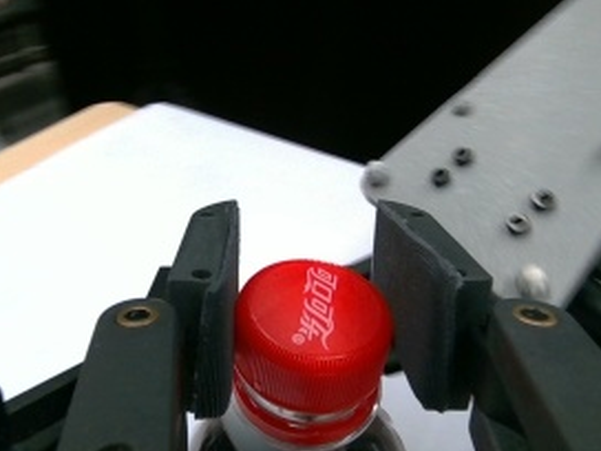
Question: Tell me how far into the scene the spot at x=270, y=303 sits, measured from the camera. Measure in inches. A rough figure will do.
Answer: 4 in

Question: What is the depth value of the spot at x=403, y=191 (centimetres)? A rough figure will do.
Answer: 13 cm

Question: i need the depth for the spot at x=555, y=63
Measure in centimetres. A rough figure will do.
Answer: 12 cm

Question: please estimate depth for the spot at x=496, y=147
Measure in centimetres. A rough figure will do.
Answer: 12 cm

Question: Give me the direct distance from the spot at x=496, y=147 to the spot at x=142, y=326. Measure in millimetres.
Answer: 92 mm

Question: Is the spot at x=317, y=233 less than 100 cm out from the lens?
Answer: Yep

